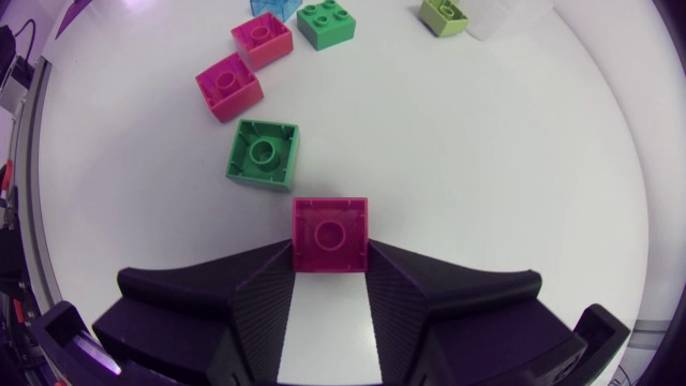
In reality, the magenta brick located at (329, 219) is 3.1cm wide.
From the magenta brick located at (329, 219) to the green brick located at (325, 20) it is 13.1cm.
